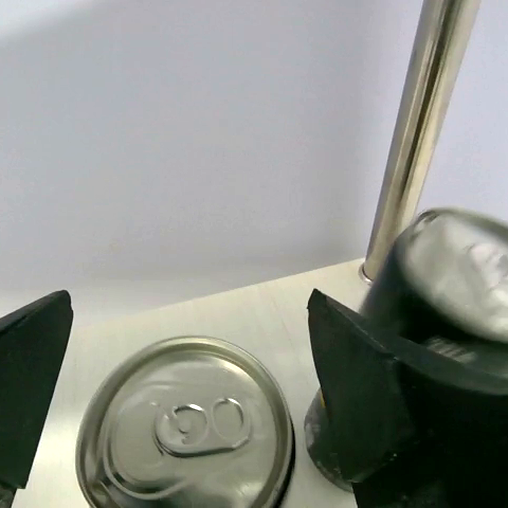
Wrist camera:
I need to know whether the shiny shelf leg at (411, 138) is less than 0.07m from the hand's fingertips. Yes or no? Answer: no
